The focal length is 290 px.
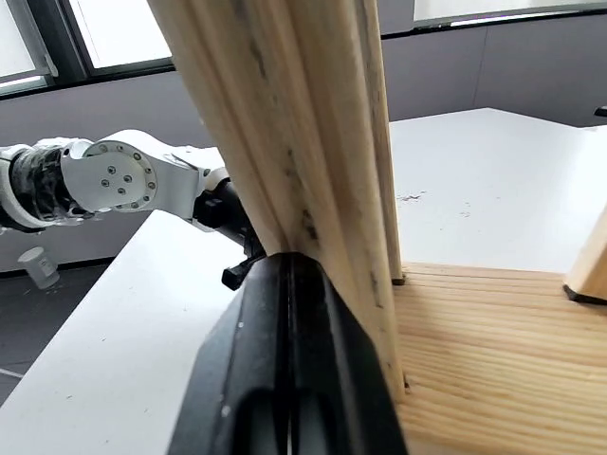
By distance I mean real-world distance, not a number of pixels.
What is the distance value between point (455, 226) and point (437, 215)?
1.08 inches

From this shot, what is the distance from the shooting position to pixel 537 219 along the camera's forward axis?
300mm

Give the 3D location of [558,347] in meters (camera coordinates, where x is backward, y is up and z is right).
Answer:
(-0.155, -0.056, 0.142)

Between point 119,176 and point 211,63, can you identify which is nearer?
point 211,63

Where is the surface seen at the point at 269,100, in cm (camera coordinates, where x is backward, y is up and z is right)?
(-8.2, 4.1, -0.7)

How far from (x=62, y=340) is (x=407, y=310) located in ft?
0.903

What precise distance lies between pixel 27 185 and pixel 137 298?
12.8 centimetres

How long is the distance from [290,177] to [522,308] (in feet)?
0.590

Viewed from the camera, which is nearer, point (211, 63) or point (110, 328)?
point (211, 63)

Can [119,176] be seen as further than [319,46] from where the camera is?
Yes

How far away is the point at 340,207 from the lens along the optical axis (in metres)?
0.096

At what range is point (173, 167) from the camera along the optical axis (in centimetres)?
22.6

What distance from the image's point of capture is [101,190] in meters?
0.228

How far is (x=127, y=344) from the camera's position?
22.6cm

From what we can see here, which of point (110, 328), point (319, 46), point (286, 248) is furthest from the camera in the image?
point (110, 328)

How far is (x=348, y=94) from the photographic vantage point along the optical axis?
0.083 m

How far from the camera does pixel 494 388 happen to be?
0.469 feet

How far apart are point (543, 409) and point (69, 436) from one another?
0.834ft

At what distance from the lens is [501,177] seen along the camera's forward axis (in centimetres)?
39.7

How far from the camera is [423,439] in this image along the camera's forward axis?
0.428 feet

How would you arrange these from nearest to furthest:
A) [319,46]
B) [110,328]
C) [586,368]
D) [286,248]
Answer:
[319,46], [286,248], [586,368], [110,328]

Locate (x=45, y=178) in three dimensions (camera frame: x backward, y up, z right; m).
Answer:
(-0.230, 0.053, -0.200)

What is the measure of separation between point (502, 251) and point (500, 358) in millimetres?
145
